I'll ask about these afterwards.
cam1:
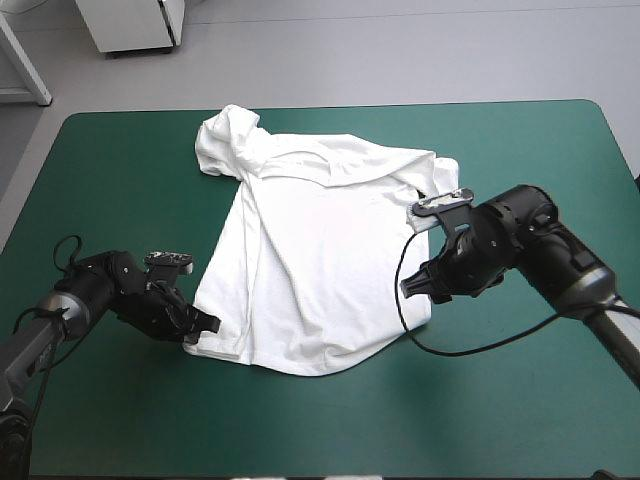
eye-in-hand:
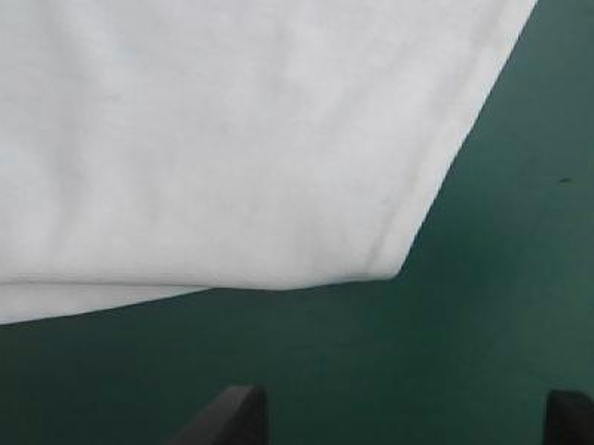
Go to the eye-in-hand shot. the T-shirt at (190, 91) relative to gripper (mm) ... left 69 / up 36 / forward 142
